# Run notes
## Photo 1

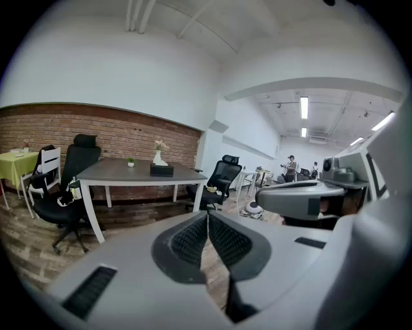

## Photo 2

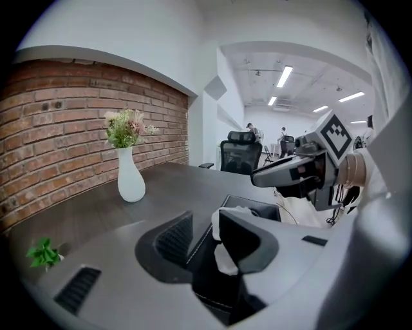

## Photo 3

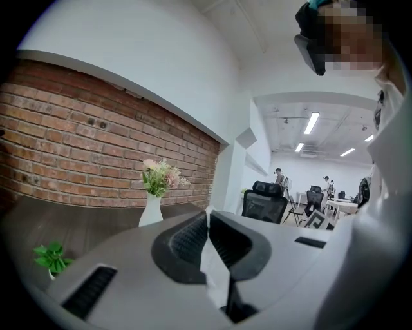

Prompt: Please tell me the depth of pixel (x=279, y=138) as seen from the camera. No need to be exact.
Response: ~4.0 m.

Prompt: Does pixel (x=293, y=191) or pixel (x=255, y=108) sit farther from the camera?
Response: Pixel (x=293, y=191).

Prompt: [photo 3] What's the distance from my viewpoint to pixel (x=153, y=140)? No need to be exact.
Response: ~0.6 m.

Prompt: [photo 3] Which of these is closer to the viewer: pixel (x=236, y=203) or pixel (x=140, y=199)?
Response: Pixel (x=140, y=199).

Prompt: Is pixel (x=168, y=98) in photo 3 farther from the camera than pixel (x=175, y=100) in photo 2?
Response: Nope.

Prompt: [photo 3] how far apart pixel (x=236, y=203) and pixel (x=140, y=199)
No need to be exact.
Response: ~1.2 m.

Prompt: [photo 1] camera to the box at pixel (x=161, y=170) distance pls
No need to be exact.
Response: ~0.8 m.

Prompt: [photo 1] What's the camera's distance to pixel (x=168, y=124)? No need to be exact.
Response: ~1.5 m.

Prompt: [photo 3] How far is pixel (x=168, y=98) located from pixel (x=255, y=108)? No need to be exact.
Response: ~1.2 m.

